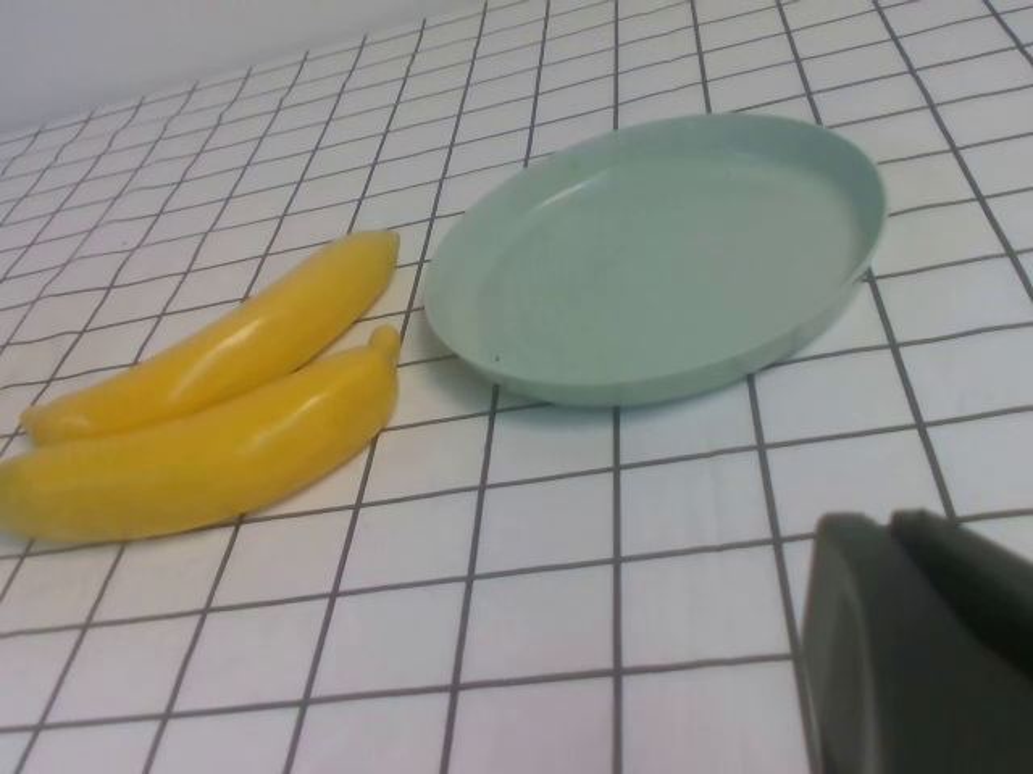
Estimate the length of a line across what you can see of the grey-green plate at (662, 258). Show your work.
Real size: about 18.2 cm
Opposite edges: (429, 322), (885, 202)
Size in pixels = sqrt((885 - 429)^2 + (322 - 202)^2) = 472 px
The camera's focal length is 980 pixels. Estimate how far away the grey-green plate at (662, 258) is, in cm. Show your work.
Distance = focal length * real size / size in pixels = 980 * 18.2 / 472 = 37.8 cm
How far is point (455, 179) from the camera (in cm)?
52.3
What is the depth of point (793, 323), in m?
0.355
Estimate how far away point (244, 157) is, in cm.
63.2
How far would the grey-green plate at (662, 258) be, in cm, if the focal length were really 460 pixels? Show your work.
Distance = focal length * real size / size in pixels = 460 * 18.2 / 472 = 17.7 cm
